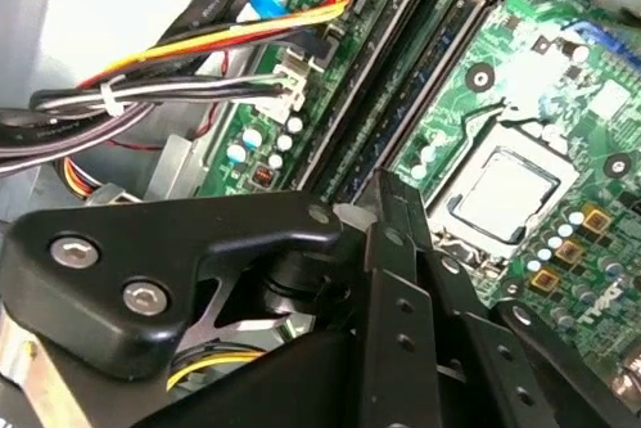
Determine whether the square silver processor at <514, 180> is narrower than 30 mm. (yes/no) no
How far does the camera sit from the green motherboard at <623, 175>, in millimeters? That's 225 mm.
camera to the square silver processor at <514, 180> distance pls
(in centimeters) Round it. 22 cm, roughly.
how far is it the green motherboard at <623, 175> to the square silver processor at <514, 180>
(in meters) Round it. 0.05 m or so.
